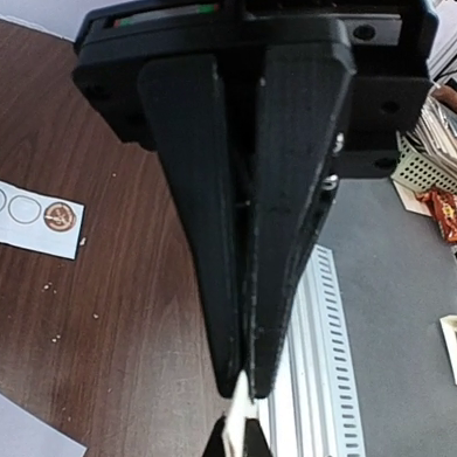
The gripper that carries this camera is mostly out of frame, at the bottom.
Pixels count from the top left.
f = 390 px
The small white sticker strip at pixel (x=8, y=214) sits 32.2 centimetres from the gripper's fingertips.
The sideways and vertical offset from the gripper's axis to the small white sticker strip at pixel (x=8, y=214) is 21.3 centimetres left and 3.3 centimetres down.
